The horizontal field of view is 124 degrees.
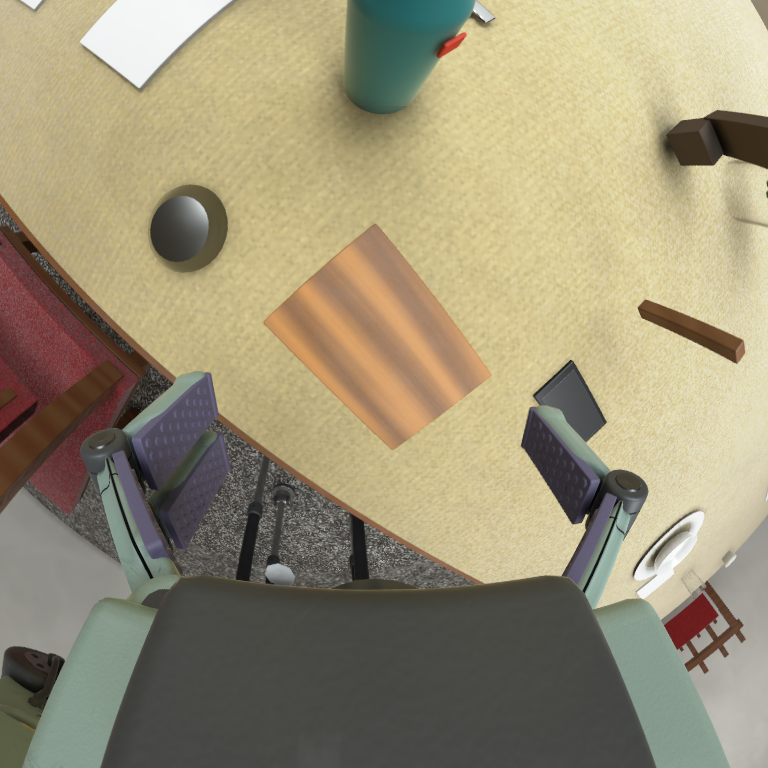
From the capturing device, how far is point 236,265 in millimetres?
293

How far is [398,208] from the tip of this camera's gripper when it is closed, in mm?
235

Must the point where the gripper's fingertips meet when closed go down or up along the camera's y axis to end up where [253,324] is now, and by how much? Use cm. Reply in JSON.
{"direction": "up", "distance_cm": 7.3}

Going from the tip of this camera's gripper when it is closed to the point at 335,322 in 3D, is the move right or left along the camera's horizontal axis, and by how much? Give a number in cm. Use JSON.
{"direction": "left", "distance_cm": 4.1}

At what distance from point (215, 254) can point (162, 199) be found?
77 millimetres

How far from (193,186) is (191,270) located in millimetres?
79

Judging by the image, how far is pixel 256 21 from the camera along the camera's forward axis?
0.619 feet

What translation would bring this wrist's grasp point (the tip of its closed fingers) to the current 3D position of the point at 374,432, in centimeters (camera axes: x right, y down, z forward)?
(-0.6, 3.7, 25.1)

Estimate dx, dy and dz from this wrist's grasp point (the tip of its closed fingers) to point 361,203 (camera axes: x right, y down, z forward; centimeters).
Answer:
(-1.6, -17.5, 15.3)

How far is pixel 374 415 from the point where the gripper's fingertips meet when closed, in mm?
243

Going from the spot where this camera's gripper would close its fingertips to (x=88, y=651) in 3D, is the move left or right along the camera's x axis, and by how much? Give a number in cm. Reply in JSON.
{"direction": "left", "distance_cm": 3.4}

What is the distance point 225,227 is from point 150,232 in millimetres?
72

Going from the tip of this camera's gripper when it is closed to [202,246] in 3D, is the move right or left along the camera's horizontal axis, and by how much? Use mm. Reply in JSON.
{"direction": "left", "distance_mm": 153}

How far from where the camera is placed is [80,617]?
1.04 m

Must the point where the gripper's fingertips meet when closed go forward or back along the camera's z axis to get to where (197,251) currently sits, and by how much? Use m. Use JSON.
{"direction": "forward", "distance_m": 0.133}

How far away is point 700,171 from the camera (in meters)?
0.28

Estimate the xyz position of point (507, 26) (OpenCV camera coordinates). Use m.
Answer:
(0.125, -0.361, 0.210)

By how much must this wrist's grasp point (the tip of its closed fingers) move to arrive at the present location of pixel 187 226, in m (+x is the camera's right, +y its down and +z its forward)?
(-0.164, -0.151, 0.119)

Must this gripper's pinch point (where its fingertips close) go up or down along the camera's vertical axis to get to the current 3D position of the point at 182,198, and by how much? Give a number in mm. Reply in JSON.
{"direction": "up", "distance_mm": 176}

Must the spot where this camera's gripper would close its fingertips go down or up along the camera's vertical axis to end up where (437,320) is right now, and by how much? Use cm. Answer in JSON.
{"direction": "up", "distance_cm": 7.8}
